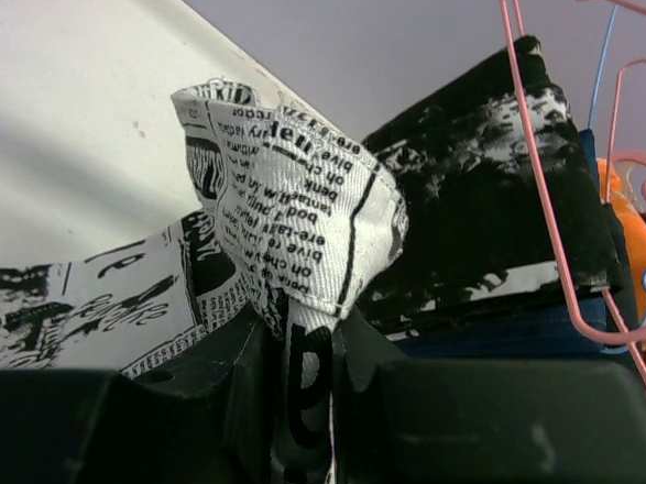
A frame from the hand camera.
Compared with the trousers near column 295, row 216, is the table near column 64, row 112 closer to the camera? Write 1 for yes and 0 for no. 0
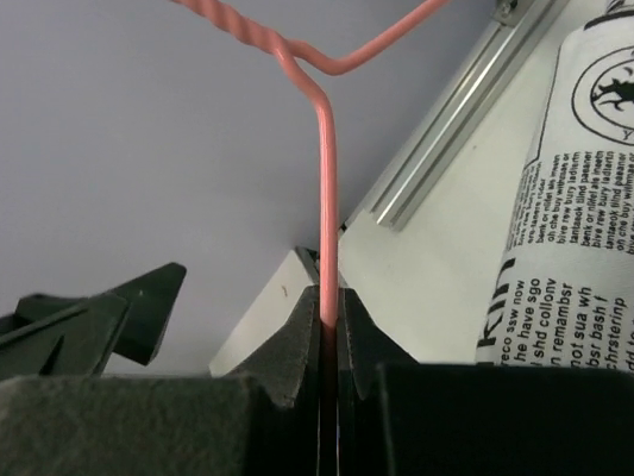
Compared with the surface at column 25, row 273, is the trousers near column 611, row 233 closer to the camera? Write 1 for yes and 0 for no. 1
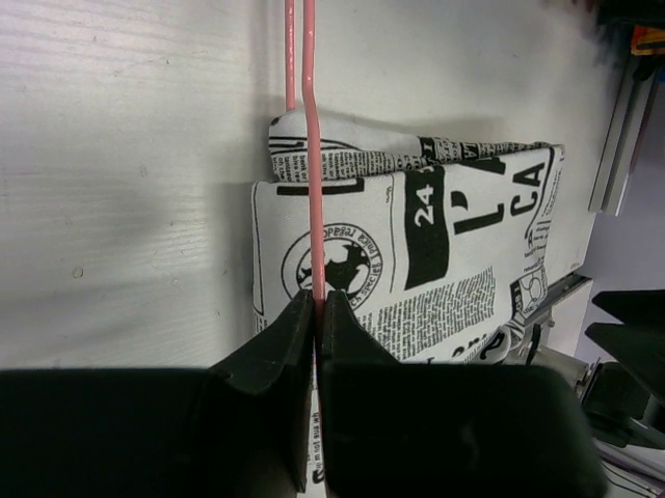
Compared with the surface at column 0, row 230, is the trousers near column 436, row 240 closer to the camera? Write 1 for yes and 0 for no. 0
